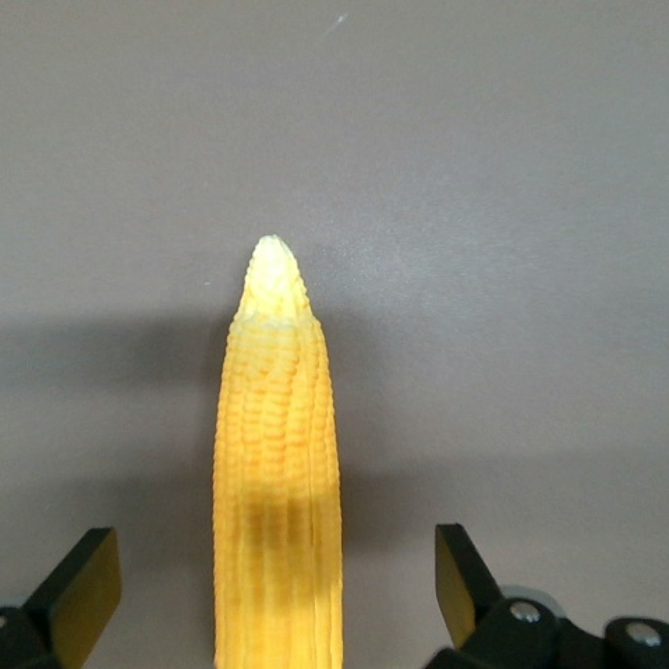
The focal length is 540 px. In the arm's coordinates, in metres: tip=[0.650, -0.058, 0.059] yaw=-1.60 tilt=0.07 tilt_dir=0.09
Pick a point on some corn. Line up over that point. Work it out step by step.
Corn: pixel (278, 508)
Where the gripper would land: (281, 514)
Gap right in the picture ≈ -0.001 m
Gap up in the picture ≈ 0.002 m
Picture right, in the arm's axes = (cos(yaw), sin(yaw)) = (cos(-1.60), sin(-1.60)) = (-0.029, -1.000)
Picture up, in the arm's axes = (-sin(yaw), cos(yaw)) = (1.000, -0.029)
Move = gap right × picture right + gap up × picture up = -0.001 × (-0.029, -1.000) + 0.002 × (1.000, -0.029) = (0.002, 0.001) m
New position = tip + move = (0.650, -0.058) + (0.002, 0.001) = (0.652, -0.057) m
Distance to move = √(0.002² + 0.001²) = 0.002 m
Lined up before moving (within 0.02 m)? 0.002 < 0.02, so yes
